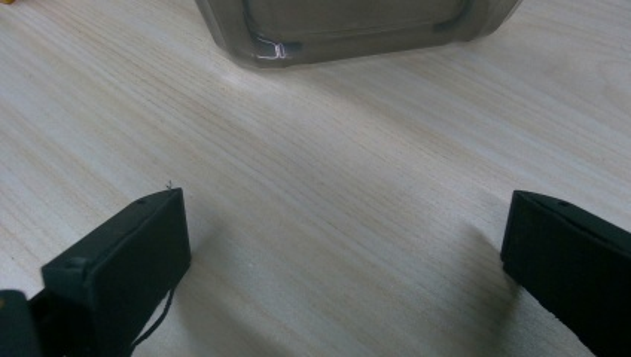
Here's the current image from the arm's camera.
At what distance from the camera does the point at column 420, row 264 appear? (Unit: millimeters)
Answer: Looks like 97 millimeters.
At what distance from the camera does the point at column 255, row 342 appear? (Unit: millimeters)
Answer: Looks like 88 millimeters.
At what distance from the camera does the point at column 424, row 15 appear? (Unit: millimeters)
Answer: Looks like 140 millimeters.
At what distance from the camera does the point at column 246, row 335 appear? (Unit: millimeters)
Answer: Looks like 89 millimeters.
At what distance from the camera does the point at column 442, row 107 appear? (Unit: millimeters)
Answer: Looks like 122 millimeters.
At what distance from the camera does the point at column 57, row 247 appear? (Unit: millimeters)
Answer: Looks like 100 millimeters.
